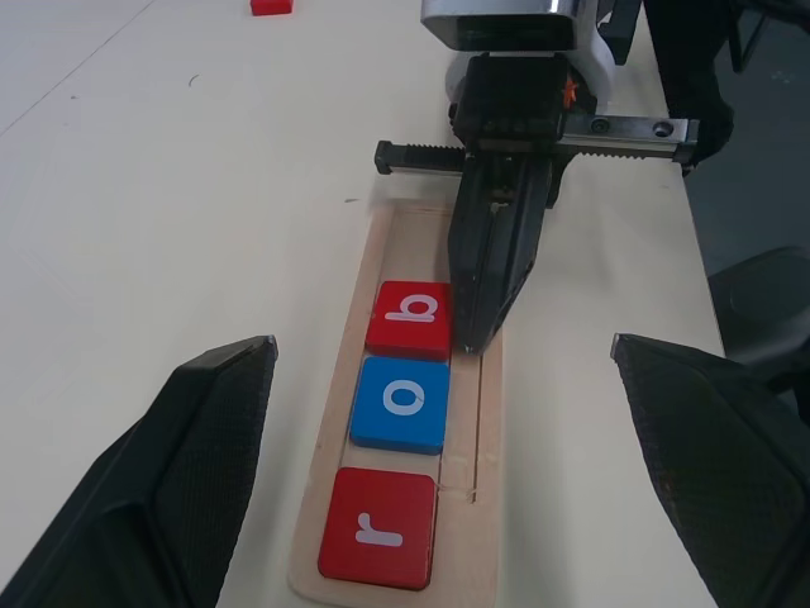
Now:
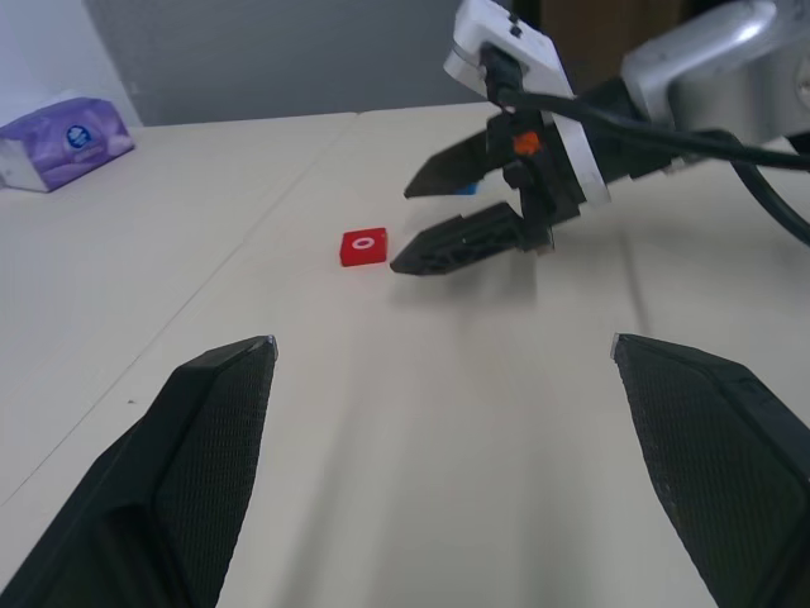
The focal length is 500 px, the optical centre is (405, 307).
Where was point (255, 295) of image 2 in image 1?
[181, 43]
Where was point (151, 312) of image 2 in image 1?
[73, 53]
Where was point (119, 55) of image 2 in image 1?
out of view
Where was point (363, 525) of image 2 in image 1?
[282, 194]
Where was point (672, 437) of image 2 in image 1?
on the gripper
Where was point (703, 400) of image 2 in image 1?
on the gripper
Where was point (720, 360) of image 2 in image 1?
on the gripper
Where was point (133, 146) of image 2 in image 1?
out of view
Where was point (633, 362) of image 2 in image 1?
on the gripper
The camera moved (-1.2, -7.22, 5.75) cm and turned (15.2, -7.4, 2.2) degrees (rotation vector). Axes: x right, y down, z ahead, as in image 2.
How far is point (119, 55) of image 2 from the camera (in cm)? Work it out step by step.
In image 1: out of view, so can't triangulate
Depth by eye ~ 84.5 cm
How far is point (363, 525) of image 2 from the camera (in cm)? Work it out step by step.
In image 1: (282, 194)
Lens distortion: small
With the camera's turn undone = (282, 194) rotated by (-15.2, 7.4, -2.2) degrees = (349, 333)
Parallax in y = 333 - 525 = -192 px
Pixels from centre = 333 - 307 = 26 px
Depth = (focal length * move down - pixels from centre * move ahead) / parallax = (500 * (-7.22) - 26 * 5.75) / (-192) = (-3610 - 149.5) / (-192) = -3759.5 / (-192) = 19.6 cm
